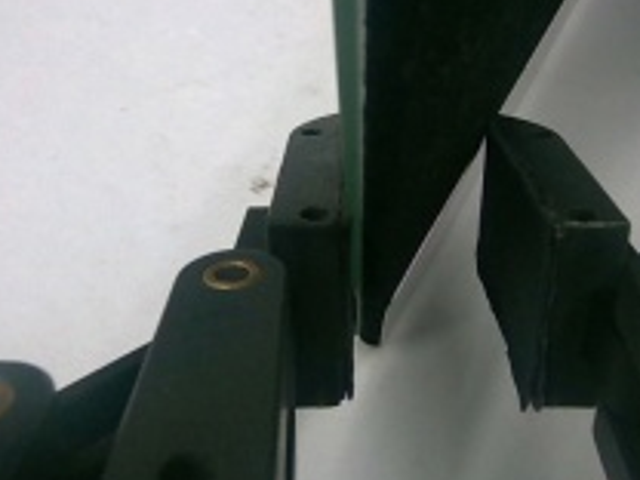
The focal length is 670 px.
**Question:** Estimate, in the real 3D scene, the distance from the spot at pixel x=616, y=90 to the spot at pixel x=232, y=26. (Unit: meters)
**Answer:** Around 0.093 meters, point to point.

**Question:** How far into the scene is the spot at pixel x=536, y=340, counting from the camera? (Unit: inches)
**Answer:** Depth: 3.2 inches.

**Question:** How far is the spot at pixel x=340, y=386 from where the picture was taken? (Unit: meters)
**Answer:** Roughly 0.088 meters from the viewpoint.

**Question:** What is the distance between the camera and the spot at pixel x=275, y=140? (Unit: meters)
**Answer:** 0.149 meters from the camera.

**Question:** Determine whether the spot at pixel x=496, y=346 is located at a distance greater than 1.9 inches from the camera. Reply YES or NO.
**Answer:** YES

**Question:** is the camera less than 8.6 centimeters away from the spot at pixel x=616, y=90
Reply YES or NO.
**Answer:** NO

